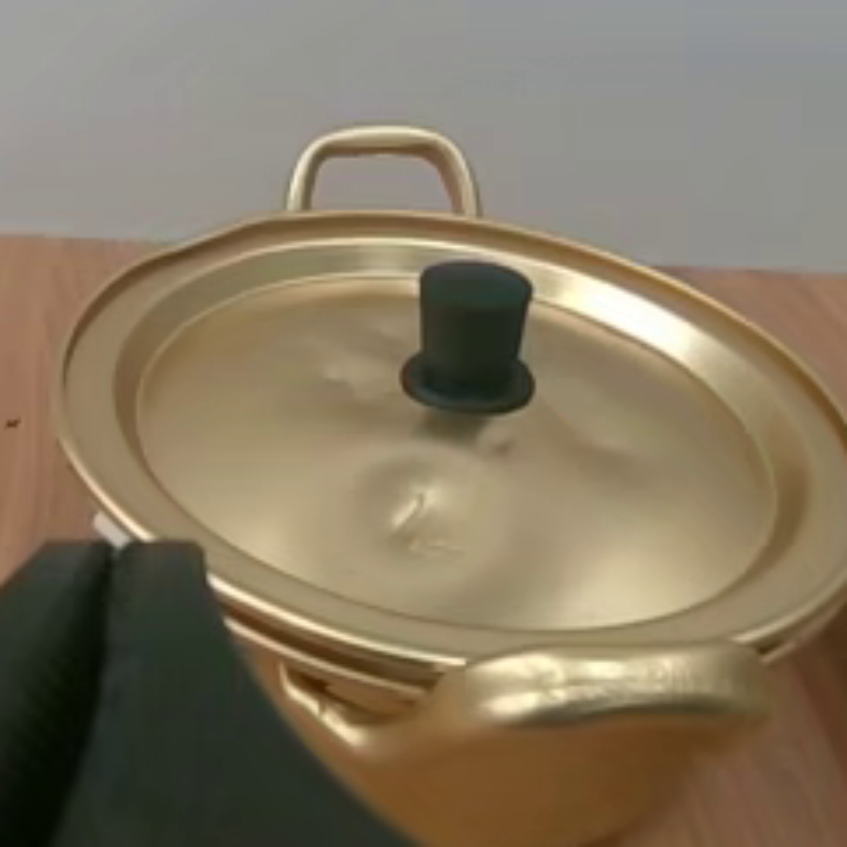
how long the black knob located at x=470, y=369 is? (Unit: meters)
0.030 m
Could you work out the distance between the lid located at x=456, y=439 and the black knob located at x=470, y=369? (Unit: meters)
0.015 m
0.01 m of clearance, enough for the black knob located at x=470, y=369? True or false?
False
